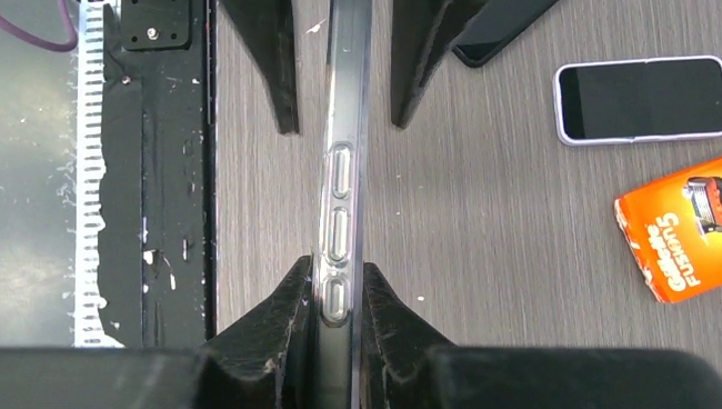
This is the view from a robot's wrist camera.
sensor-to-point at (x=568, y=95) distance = 44.9 cm.
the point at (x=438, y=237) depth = 44.6 cm.
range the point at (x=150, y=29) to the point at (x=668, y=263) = 52.4 cm.
